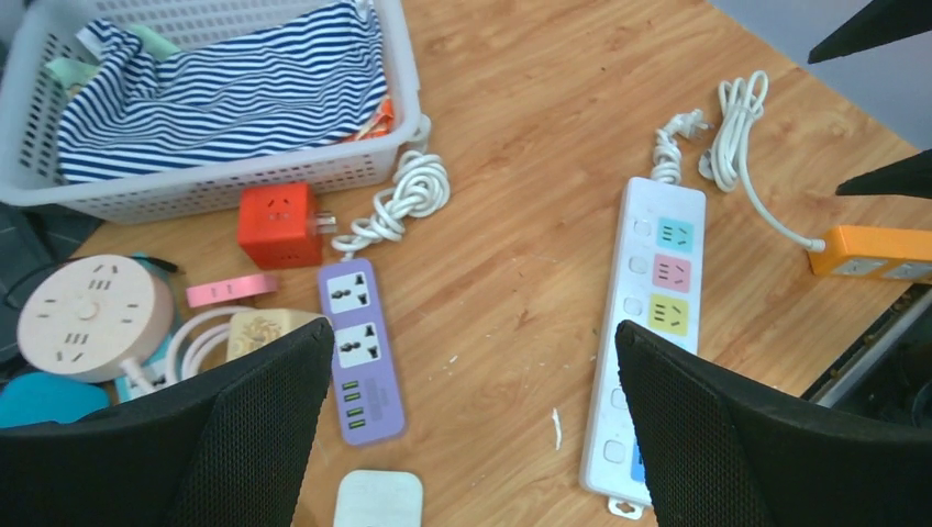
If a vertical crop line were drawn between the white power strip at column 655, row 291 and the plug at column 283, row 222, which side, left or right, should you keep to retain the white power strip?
right
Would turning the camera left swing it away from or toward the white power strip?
away from
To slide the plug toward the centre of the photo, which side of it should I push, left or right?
left
